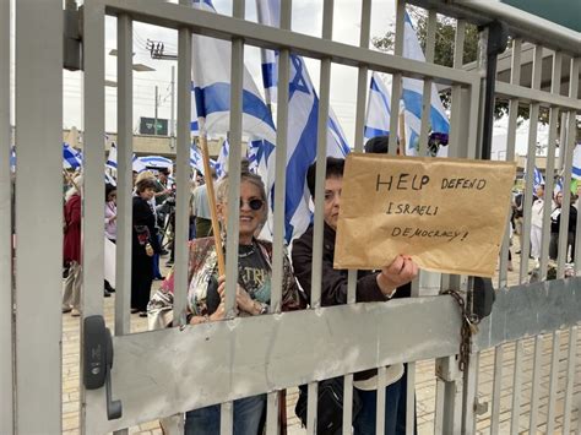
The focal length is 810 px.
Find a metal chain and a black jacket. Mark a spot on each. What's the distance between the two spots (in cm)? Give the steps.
Metal chain: at (465, 329), depth ≈ 236.8 cm
Black jacket: at (336, 277), depth ≈ 223.4 cm
Gap in the image plane ≈ 41.4 cm
Depth gap = 236.8 - 223.4 = 13.4 cm
Distance = sqrt(gap in the image plane^2 + depth gap^2) = sqrt(41.4^2 + 13.4^2) = 43.5 cm
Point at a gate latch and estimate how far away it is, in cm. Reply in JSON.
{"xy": [99, 362], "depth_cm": 179.0}
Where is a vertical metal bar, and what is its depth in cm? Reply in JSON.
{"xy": [123, 174], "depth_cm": 183.1}
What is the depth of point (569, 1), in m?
2.57
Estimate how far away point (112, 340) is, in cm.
181.7
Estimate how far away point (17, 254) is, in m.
1.74
